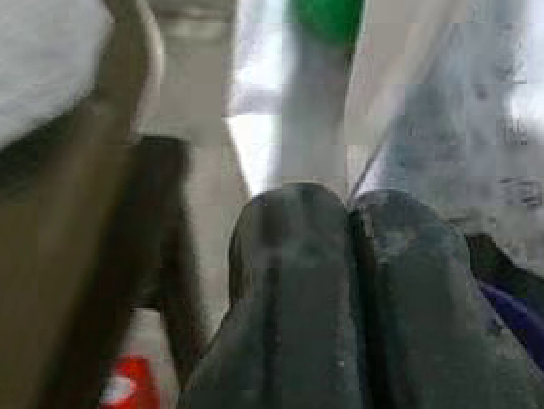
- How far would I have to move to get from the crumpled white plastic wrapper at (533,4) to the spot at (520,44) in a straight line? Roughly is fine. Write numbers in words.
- six millimetres
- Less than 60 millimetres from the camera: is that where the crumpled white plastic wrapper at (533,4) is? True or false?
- false
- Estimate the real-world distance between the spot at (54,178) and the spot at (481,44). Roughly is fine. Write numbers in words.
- three hundred twenty-one millimetres
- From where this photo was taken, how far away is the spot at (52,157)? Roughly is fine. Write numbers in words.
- four hundred one millimetres
